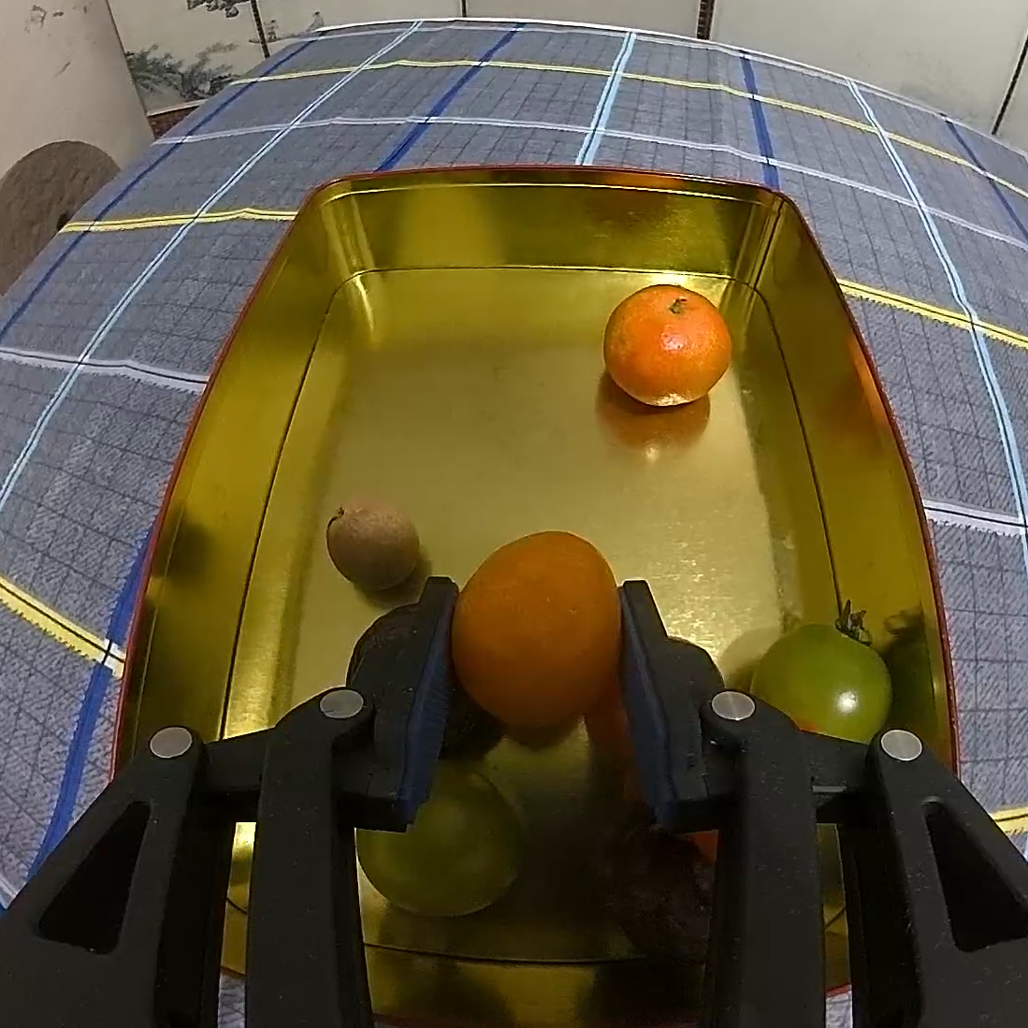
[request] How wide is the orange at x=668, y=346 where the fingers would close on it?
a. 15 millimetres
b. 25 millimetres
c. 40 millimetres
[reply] c.
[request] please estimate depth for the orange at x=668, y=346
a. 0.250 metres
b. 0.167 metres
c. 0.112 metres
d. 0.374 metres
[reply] b.
